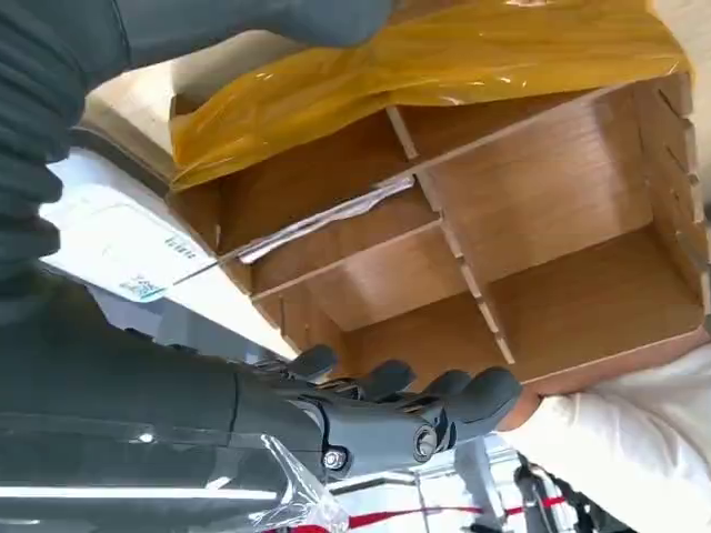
How much farther away does pixel (531, 479) sit than pixel (146, 157)? Answer: 157.5 cm.
What depth would a depth sensor at the camera report for pixel (599, 229)? Answer: 25.8 cm.
Answer this for the image: pixel (543, 451) closer to the camera than pixel (624, 321)? Answer: No.
What's the z-distance of pixel (359, 61) from the camera? Answer: 18.0 cm.
Depth reading at pixel (67, 169)? Answer: 23.1 cm.
